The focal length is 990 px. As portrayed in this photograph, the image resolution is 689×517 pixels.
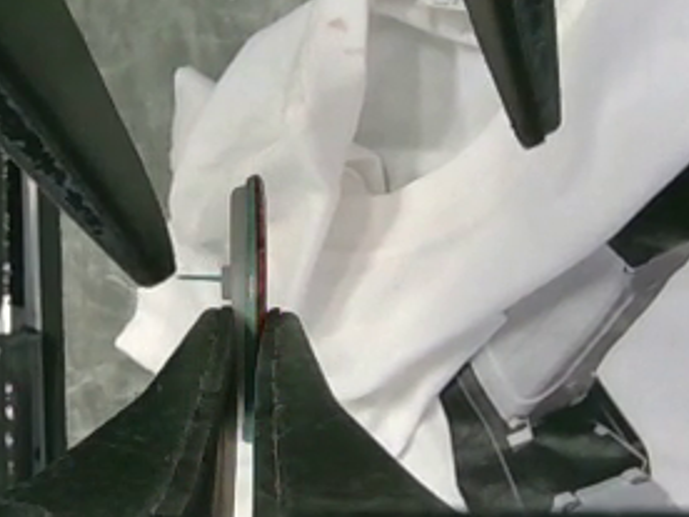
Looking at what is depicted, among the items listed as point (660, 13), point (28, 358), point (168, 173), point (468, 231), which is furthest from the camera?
point (28, 358)

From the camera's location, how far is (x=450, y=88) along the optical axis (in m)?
0.361

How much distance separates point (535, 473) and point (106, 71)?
284 millimetres

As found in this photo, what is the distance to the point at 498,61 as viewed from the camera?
0.132 m

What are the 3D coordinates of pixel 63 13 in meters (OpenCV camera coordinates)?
(-0.041, -0.036, 0.140)

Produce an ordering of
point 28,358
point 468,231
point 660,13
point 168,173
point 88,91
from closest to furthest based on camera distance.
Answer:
point 88,91 → point 660,13 → point 468,231 → point 168,173 → point 28,358

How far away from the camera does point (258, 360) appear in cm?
12.1

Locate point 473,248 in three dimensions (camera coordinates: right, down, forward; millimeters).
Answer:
(43, -4, 333)

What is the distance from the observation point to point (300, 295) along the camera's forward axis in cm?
34.5

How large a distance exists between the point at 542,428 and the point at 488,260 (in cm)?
5.7

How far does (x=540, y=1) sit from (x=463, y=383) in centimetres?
23.2

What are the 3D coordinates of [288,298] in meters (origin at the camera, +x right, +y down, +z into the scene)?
(-0.020, 0.014, 0.344)

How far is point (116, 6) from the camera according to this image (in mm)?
478

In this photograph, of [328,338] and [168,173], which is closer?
[328,338]

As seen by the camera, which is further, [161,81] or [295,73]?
[161,81]

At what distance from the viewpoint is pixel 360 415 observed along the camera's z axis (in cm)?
35.2

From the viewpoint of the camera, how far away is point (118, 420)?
100 mm

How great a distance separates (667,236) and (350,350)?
0.368 ft

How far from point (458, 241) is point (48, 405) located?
9.21 inches

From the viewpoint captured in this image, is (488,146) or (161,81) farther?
(161,81)

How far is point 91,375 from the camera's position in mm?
448

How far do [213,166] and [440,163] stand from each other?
0.083m

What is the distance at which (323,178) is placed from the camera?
33.3 cm
